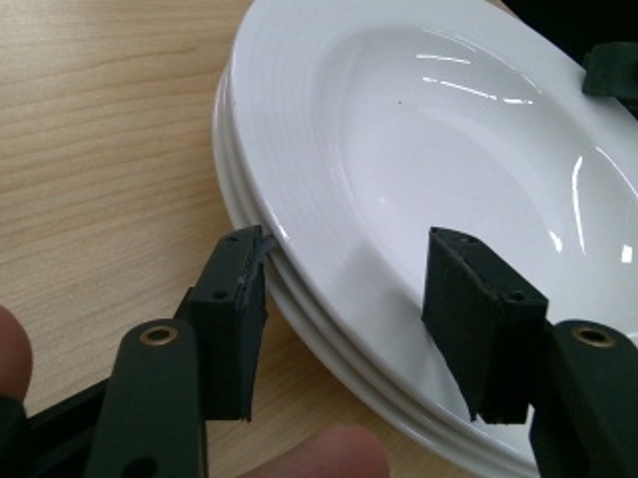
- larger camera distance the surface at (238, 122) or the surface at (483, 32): the surface at (483, 32)
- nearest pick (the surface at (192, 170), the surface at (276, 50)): the surface at (276, 50)
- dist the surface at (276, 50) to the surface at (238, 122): 1.7 inches
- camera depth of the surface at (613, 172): 8.1 inches
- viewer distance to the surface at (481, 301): 2.9 inches
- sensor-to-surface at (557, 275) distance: 7.6 inches
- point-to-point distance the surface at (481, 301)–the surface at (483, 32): 7.2 inches
